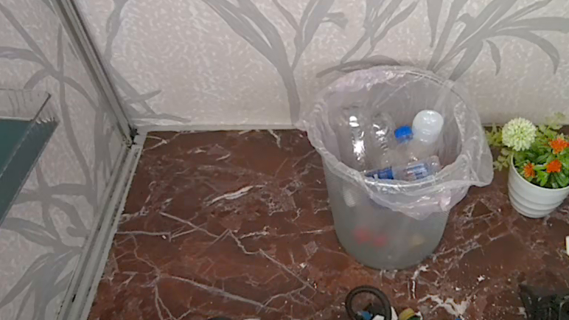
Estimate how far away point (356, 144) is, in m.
0.914
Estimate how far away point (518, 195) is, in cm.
104.0
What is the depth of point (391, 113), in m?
0.989
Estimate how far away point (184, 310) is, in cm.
95.9
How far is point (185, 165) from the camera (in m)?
1.173
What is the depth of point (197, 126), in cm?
125.9
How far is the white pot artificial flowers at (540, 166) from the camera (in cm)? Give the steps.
Physical size: about 21.0 cm
Edges: (524, 117), (557, 216)
Size in pixels = sqrt((557 - 524)^2 + (216 - 117)^2) = 104 px
Focal length: about 540 px
Distance = focal length * physical size / size in pixels = 540 * 21.0 / 104 = 109.0 cm
